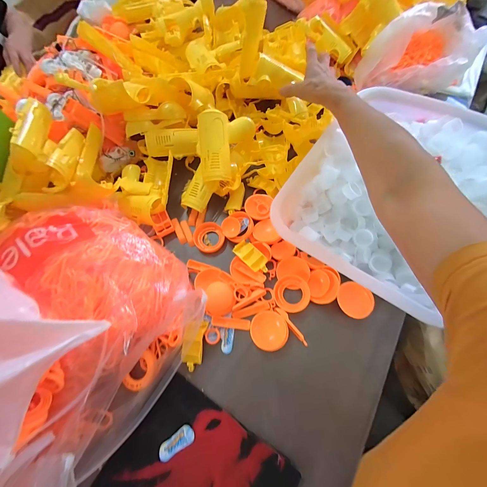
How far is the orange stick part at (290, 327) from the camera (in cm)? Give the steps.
Endpoints: (277, 307), (306, 346)
True size ≈ 7.7 cm
Apparent size = √((306 − 277)² + (346 − 307)²) = 49 px
Focal length ≈ 230 px
Depth = focal length × true size / apparent size = 230 × 7.7 / 49 = 36.1 cm
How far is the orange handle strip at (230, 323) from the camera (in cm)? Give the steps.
Endpoints: (211, 321), (250, 325)
True size ≈ 6.4 cm
Apparent size = √((250 − 211)² + (325 − 321)²) = 39 px
Depth = focal length × true size / apparent size = 230 × 6.4 / 39 = 37.7 cm
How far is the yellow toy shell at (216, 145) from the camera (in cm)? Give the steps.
Endpoints: (211, 109), (216, 181)
True size ≈ 13.1 cm
Apparent size = √((216 − 211)² + (181 − 109)²) = 72 px
Depth = focal length × true size / apparent size = 230 × 13.1 / 72 = 41.8 cm
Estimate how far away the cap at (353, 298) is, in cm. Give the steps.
Endpoints: (337, 300), (374, 300)
True size ≈ 5.8 cm
Apparent size = 374 − 337 = 37 px
Depth = focal length × true size / apparent size = 230 × 5.8 / 37 = 36.1 cm
